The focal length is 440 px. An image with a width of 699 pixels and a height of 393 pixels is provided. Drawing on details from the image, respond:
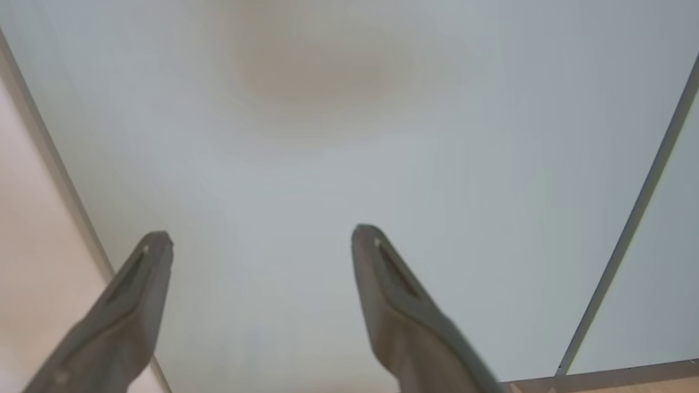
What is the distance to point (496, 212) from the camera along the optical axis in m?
0.359

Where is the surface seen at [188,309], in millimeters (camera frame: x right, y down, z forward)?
(-140, 100, 368)

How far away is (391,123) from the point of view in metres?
0.292

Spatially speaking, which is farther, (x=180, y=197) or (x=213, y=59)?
(x=180, y=197)

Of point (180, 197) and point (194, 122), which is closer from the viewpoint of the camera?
point (194, 122)

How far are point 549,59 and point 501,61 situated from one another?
30 mm

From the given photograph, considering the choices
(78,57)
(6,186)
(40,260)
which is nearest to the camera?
(78,57)

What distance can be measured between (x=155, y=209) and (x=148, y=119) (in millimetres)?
74

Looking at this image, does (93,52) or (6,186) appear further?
(6,186)

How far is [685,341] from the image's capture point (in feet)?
1.715

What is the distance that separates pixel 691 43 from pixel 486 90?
0.125 metres

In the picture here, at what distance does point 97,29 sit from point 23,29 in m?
0.041

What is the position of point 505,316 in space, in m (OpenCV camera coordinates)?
(0.143, 0.112, 0.445)

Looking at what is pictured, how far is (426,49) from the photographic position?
266 mm

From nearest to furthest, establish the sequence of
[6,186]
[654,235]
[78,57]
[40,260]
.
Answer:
[78,57] < [6,186] < [40,260] < [654,235]

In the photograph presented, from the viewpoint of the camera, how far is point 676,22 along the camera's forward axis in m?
0.287

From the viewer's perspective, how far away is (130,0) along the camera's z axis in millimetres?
213

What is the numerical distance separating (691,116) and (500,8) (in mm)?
169

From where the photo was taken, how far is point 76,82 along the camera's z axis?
0.232 m

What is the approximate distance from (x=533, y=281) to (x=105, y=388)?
0.408 meters

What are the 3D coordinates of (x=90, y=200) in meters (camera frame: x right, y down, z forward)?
(-0.182, 0.004, 0.283)

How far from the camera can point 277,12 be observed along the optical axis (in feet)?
0.772

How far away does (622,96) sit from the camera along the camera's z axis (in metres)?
0.313
